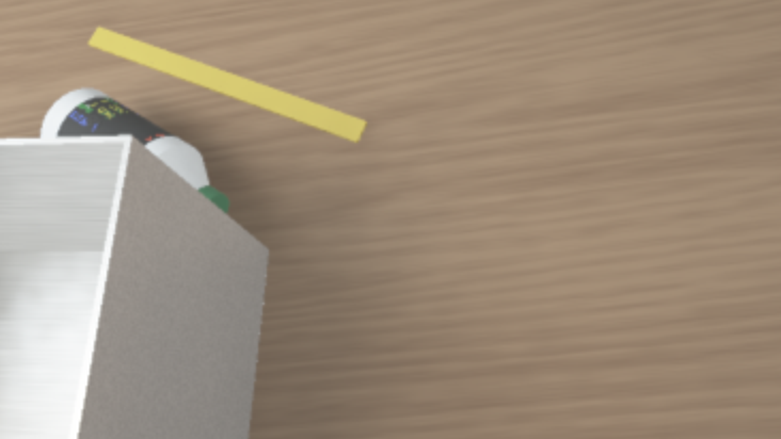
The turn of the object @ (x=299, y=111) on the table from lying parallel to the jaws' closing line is 26°.
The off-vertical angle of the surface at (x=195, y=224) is 0°.
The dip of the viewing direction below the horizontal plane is 68°.
